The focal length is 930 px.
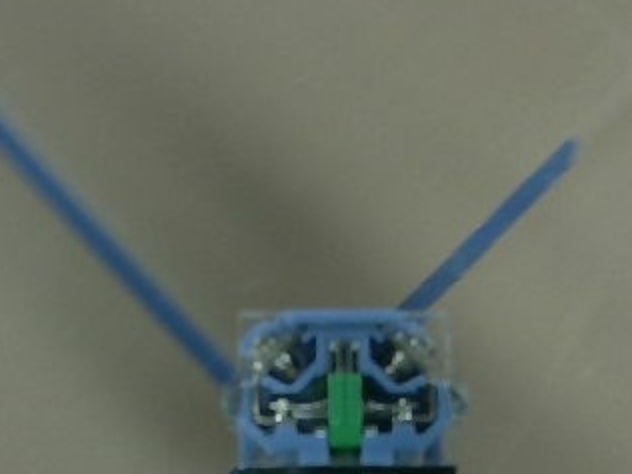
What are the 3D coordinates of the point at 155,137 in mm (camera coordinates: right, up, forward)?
(-72, 45, 415)

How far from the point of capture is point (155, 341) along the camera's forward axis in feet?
1.274

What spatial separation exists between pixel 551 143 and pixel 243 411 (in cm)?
32.4

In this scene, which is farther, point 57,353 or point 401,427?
point 57,353

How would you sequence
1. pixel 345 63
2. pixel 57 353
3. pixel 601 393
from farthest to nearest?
pixel 345 63 > pixel 601 393 > pixel 57 353

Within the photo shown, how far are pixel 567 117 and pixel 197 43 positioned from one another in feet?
0.573

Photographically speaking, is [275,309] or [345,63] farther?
[345,63]

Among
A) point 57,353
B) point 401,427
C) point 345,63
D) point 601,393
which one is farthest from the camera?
point 345,63

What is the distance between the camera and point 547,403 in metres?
0.402

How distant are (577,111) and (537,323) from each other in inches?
4.11

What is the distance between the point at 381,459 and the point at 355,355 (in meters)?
0.017

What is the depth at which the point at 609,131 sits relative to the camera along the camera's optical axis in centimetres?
44.3

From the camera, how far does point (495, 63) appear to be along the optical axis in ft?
1.464

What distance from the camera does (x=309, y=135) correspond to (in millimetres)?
424

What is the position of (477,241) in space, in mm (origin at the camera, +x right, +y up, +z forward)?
(72, -2, 419)

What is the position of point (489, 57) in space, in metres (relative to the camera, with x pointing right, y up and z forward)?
(0.081, 0.084, 0.447)

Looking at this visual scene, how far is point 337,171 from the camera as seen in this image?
0.421 m

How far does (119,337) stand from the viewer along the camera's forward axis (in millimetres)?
387

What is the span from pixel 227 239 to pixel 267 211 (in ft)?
0.072

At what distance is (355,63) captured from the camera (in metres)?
0.438

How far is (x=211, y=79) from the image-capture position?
42.6 cm

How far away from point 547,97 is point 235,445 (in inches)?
8.55

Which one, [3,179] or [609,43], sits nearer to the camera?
[3,179]
